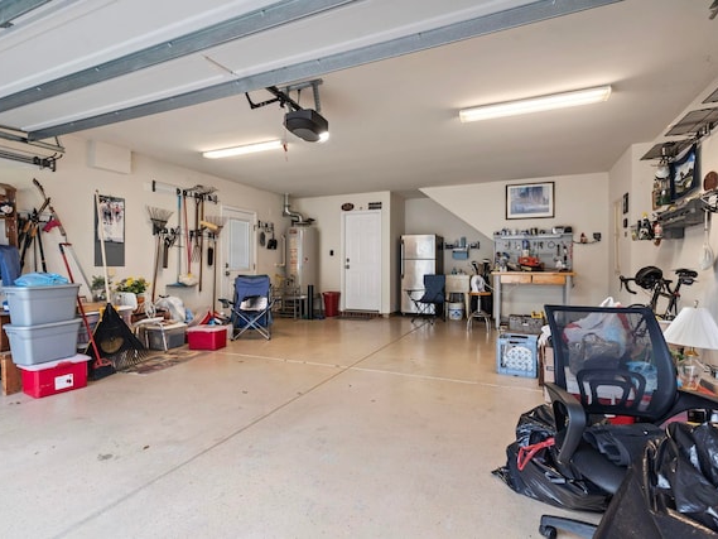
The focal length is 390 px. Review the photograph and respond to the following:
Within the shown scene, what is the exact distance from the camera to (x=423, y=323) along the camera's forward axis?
22.9 feet

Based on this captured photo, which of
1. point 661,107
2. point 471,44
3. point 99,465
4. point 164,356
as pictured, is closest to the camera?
point 99,465

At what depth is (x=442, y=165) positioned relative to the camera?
574cm

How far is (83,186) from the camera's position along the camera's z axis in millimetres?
4459

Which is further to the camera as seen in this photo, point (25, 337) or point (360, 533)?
point (25, 337)

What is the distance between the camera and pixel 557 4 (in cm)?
187

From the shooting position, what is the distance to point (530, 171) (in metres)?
6.13

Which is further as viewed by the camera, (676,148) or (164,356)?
(164,356)

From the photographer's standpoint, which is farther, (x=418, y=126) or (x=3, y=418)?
(x=418, y=126)

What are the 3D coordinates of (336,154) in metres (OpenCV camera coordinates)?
(-0.30, -1.52, 5.11)

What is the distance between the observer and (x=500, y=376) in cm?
376

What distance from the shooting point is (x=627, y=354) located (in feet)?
5.68

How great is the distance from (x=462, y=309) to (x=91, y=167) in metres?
6.32

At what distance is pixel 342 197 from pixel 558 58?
5.67 metres

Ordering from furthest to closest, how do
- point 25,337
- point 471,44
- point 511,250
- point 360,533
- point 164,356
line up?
point 511,250, point 164,356, point 25,337, point 471,44, point 360,533

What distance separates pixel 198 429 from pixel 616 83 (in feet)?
13.3

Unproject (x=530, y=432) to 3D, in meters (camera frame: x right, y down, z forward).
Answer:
(0.83, 0.79, 1.89)

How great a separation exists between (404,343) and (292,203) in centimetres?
454

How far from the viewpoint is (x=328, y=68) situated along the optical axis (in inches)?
100

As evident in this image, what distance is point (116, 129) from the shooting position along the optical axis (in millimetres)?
4123

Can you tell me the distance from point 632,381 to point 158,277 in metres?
5.43

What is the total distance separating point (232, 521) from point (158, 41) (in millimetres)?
2615

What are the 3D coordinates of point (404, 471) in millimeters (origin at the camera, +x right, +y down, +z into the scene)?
(238, 1066, 2054)
